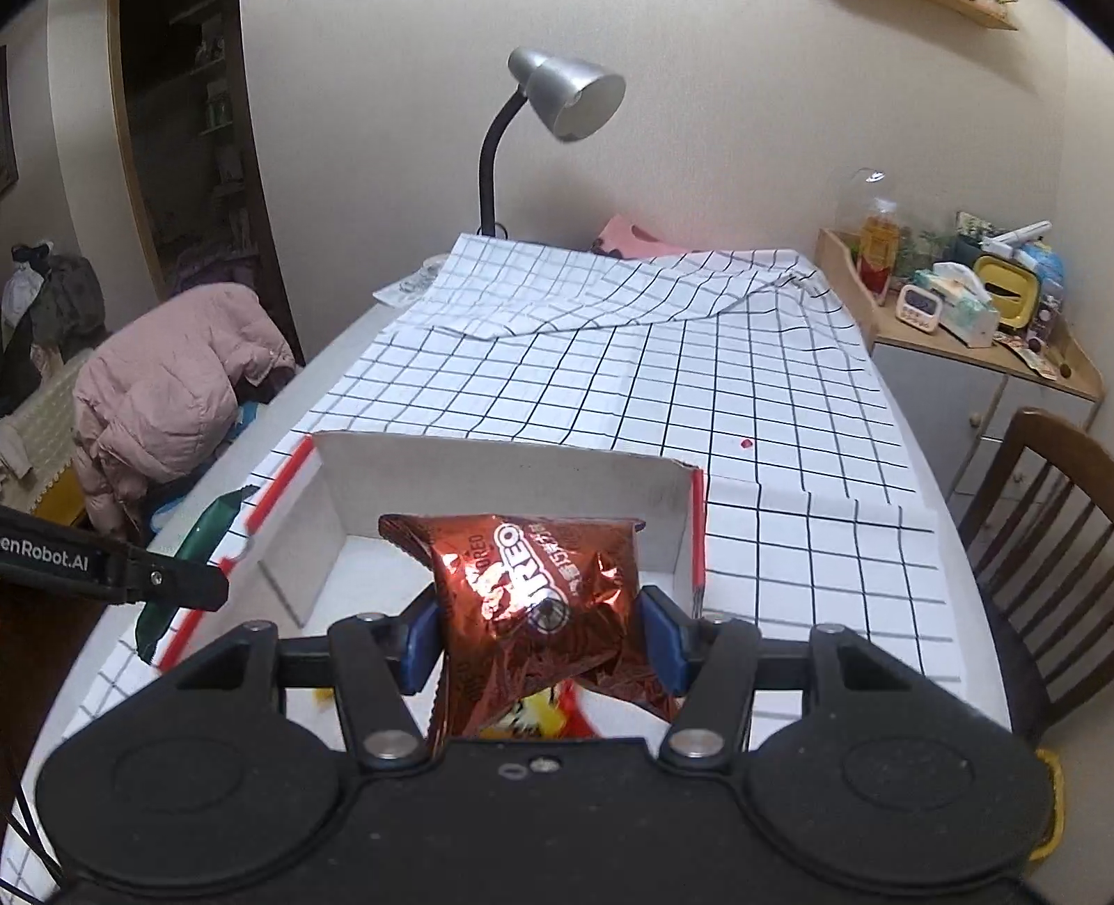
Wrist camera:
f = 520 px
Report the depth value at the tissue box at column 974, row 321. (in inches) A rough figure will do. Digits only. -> 24
